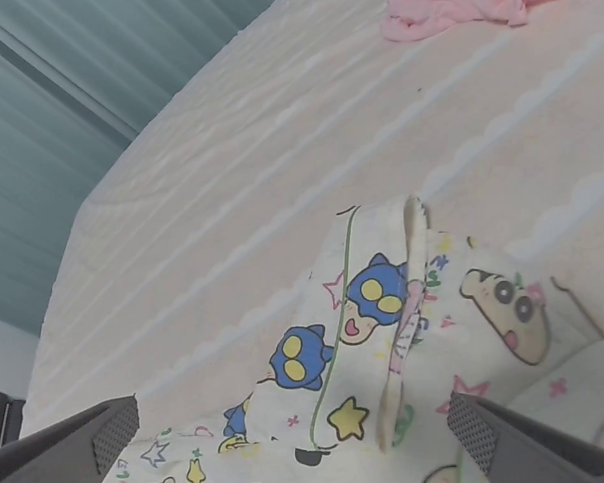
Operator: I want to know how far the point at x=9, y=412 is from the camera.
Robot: The depth is 53.0 in.
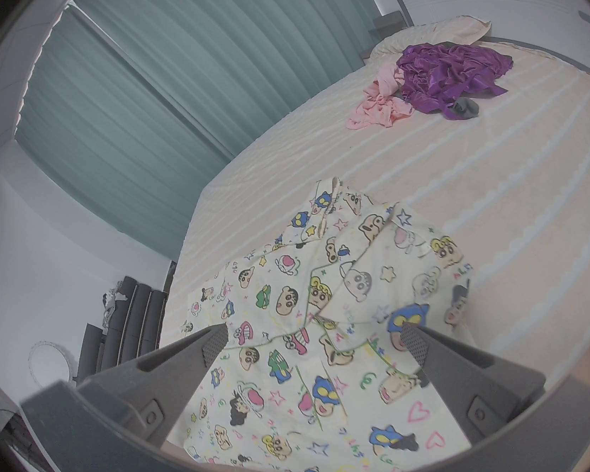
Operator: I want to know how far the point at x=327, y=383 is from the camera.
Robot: The depth is 7.4 in.
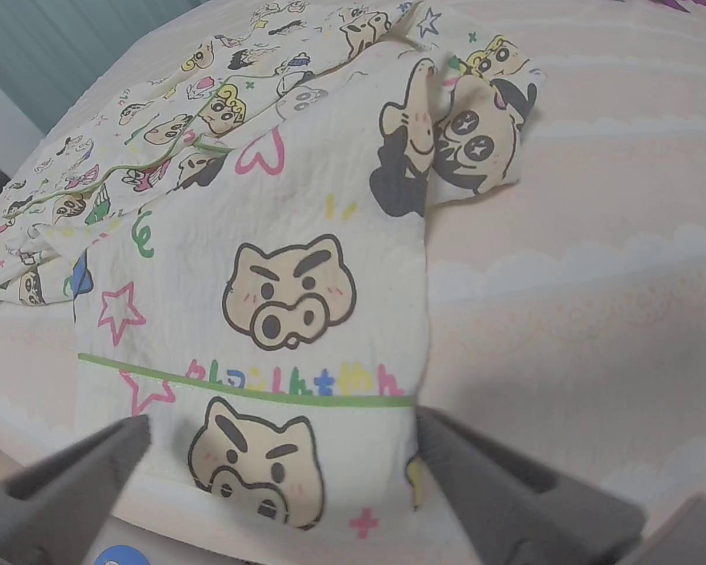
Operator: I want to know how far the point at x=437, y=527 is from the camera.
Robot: The depth is 2.8 in.
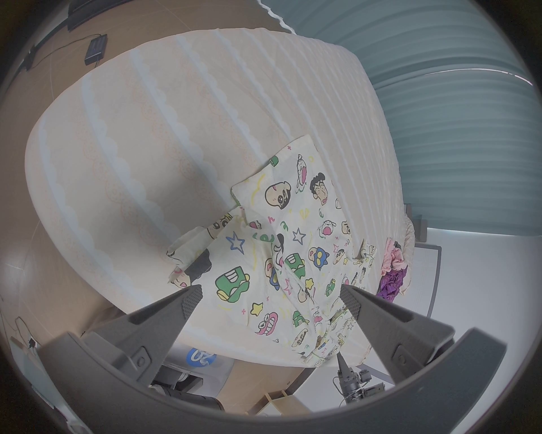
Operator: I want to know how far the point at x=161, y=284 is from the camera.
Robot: The depth is 5.1 in.
